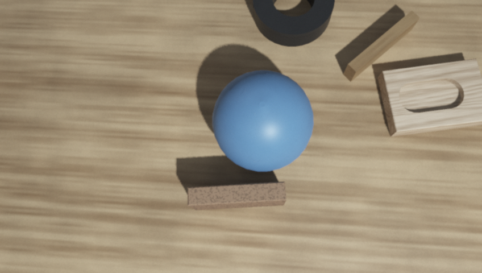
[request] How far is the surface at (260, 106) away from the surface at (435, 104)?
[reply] roughly 6 inches
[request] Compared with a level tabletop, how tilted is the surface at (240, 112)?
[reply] roughly 23°
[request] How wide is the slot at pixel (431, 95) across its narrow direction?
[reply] roughly 1 inch
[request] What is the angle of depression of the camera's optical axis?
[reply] roughly 75°
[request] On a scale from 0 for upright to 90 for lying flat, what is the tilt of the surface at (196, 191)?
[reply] roughly 90°
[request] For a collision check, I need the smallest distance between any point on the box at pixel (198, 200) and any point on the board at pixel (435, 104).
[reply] roughly 3 inches
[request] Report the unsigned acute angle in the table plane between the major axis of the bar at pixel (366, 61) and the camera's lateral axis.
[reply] roughly 40°
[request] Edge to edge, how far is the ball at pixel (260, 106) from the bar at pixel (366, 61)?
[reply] roughly 2 inches
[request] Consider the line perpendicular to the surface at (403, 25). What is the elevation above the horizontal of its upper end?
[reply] roughly 90°
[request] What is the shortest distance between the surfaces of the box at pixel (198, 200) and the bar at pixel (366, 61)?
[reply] roughly 4 inches
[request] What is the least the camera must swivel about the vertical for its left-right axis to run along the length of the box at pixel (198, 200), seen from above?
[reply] roughly 3°
